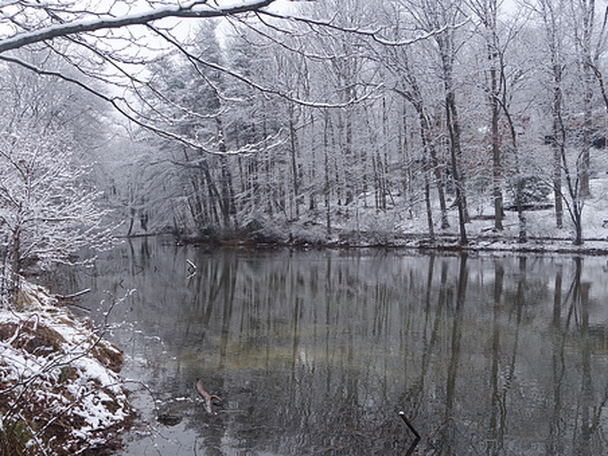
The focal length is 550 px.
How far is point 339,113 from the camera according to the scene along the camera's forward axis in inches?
1439

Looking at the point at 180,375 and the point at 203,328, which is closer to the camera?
the point at 180,375

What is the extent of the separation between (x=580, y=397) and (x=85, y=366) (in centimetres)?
605

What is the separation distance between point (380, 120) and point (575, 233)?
16997 millimetres

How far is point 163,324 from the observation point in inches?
459

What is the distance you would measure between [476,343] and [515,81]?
73.3 ft

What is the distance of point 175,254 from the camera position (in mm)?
32055

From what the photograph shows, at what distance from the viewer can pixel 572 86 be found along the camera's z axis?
2842cm

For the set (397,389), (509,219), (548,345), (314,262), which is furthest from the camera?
(509,219)

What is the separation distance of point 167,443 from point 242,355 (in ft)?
11.6

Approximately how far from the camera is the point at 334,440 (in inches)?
222

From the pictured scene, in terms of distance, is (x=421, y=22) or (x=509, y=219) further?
(x=509, y=219)

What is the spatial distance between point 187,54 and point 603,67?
3515cm

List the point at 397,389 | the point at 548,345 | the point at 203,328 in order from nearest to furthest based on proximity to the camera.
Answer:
1. the point at 397,389
2. the point at 548,345
3. the point at 203,328

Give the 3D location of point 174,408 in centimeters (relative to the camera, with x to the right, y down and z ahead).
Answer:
(-160, 223, 660)

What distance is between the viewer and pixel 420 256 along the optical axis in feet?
85.0

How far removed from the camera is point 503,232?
28595 millimetres

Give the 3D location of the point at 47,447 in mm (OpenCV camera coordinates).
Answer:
(-2098, 1796, 4297)

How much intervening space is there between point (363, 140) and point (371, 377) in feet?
97.7

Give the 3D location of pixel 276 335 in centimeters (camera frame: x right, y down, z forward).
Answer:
(-54, 208, 1050)

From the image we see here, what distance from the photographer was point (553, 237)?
2721 cm

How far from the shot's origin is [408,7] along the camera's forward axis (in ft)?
86.7

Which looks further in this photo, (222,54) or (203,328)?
(222,54)
